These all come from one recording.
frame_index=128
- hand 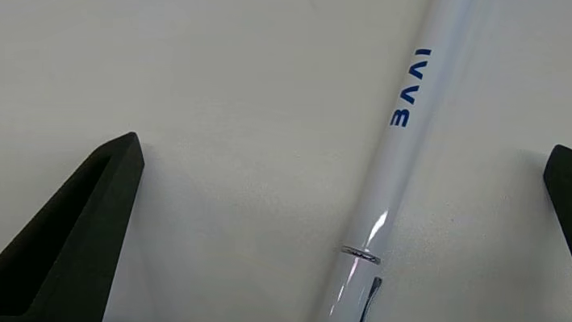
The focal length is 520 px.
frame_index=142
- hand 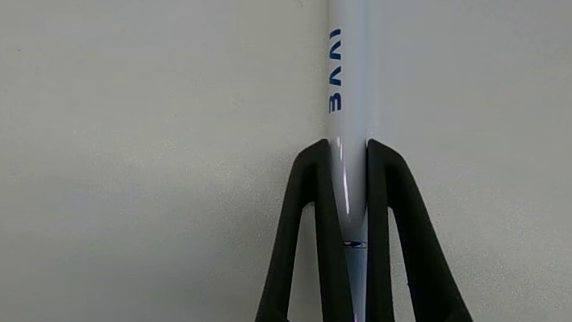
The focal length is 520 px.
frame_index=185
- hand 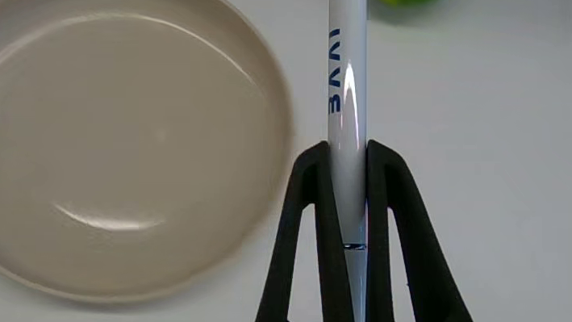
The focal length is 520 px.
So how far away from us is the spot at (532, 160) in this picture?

42.5 cm

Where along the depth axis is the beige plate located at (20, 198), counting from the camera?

33.3 cm

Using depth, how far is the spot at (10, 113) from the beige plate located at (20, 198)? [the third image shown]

6.0 cm

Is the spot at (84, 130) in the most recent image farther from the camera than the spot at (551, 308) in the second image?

Yes

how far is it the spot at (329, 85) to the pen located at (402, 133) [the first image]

2.5 cm

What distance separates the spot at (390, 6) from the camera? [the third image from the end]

15.0 cm

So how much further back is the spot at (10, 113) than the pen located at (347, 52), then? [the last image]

20.5 cm

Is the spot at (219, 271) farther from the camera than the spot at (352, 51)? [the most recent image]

Yes

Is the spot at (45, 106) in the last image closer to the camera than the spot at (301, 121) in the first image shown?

No

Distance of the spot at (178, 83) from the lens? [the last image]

38.2 cm

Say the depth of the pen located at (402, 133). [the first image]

13.6 cm

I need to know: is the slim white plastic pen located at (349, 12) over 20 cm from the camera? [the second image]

No

